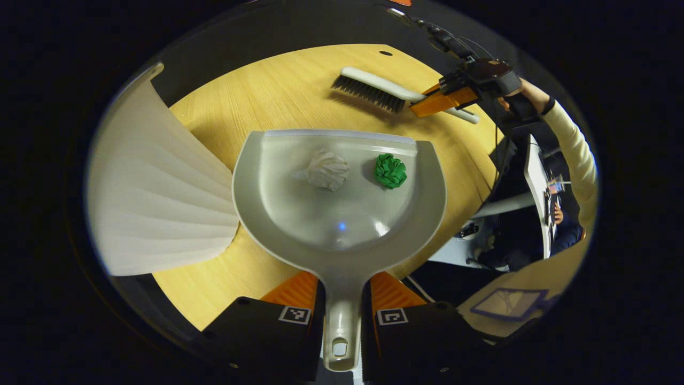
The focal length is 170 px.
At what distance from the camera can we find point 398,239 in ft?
0.47

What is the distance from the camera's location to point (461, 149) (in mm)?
274

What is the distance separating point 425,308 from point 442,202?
0.331 feet

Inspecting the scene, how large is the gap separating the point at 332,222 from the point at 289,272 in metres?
0.14

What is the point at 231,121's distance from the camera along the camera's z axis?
0.27 meters

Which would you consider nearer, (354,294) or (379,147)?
(354,294)

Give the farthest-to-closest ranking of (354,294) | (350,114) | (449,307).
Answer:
1. (350,114)
2. (354,294)
3. (449,307)

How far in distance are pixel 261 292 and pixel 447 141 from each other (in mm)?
454

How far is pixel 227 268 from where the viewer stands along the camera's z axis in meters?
0.21

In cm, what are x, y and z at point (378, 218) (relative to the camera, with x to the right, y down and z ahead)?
(3.4, 2.5, 15.7)

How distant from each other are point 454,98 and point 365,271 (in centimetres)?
22.5

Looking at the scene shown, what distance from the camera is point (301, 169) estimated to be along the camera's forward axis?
0.16 meters

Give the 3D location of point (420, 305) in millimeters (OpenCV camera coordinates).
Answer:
(42, 66, 65)

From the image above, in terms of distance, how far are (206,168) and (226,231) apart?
0.10m

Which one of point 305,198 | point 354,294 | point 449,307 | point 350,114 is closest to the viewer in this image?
point 449,307

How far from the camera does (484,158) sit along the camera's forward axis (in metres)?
0.28

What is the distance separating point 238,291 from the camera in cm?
20.5

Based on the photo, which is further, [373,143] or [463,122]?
[463,122]

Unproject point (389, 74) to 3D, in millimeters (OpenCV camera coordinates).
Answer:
(113, -328, 300)

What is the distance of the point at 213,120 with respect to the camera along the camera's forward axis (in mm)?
270

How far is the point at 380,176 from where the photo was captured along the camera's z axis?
0.519 ft

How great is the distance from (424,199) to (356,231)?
74 millimetres

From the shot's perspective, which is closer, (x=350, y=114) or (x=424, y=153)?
(x=424, y=153)
